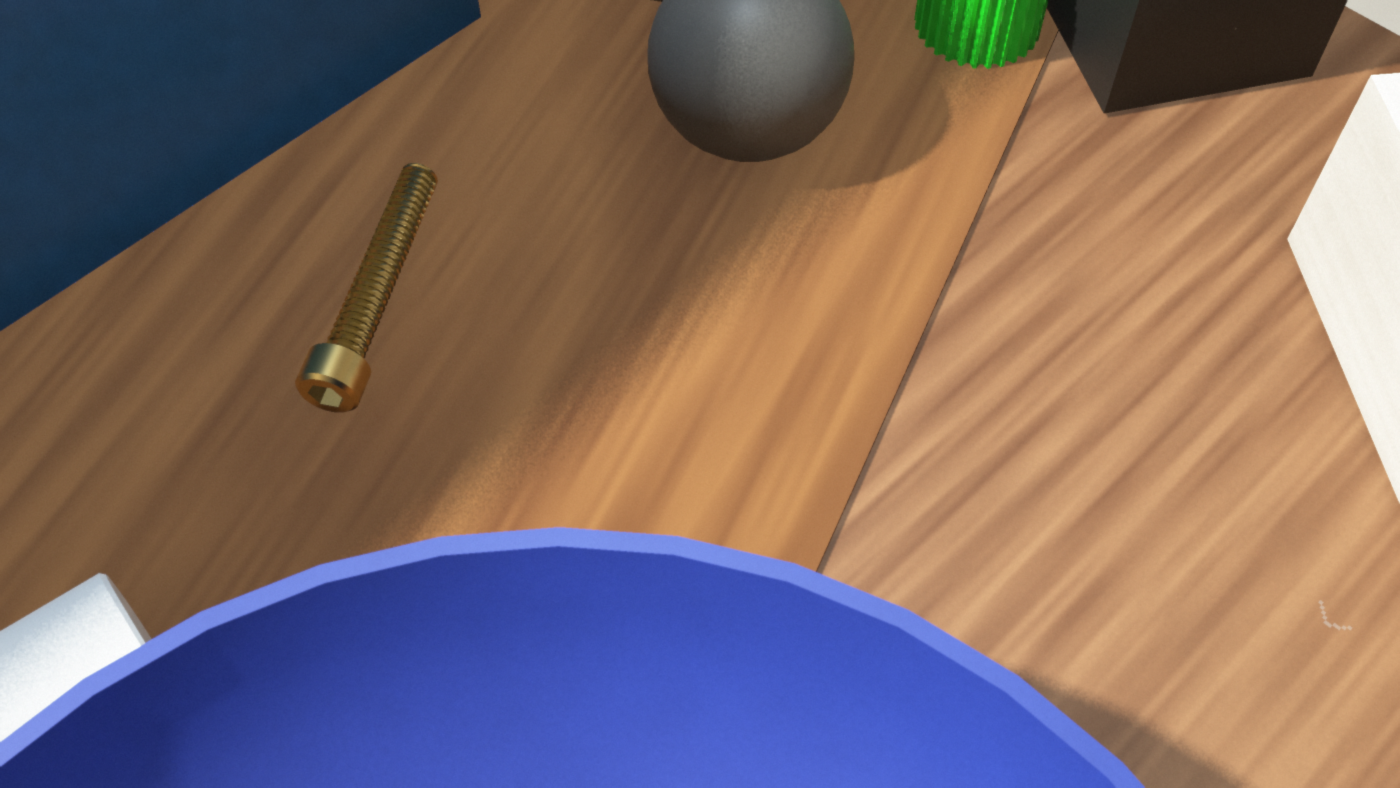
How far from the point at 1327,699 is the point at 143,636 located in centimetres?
19.6

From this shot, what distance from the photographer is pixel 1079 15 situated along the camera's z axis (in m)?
0.326

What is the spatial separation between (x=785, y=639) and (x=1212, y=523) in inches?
3.98

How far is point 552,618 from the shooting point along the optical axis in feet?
0.700

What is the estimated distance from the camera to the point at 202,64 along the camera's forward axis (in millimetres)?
289

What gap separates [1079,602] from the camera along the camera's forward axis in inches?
10.18

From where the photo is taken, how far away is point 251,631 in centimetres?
20.2

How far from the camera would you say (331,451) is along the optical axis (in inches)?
10.82

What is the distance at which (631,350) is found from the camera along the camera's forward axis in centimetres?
28.8

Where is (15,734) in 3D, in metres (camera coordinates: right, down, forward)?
(-0.089, 0.044, 0.190)

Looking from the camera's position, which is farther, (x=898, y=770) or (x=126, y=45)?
(x=126, y=45)

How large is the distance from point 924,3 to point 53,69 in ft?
0.595

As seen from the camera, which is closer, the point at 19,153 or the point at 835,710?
the point at 835,710

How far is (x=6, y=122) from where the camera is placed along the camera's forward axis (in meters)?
0.263

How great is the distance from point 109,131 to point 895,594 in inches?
6.81

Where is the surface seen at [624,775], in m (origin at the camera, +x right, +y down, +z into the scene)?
(-0.011, 0.057, 0.220)

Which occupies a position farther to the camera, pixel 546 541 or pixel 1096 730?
pixel 1096 730
